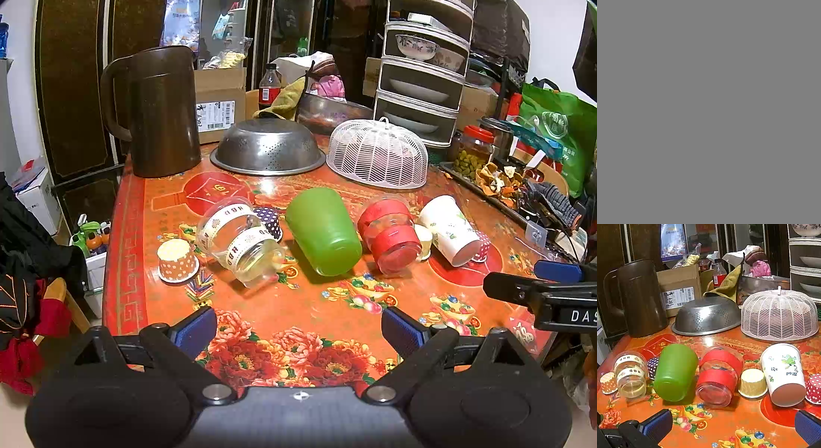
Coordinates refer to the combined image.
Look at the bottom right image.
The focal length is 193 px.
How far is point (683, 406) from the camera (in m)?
0.31
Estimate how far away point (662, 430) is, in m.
0.11
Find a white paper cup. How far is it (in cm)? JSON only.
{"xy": [784, 371], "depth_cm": 26.3}
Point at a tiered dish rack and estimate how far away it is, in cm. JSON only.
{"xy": [820, 252], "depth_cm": 48.7}
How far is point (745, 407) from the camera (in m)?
0.30
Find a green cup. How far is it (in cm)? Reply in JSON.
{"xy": [674, 372], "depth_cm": 29.2}
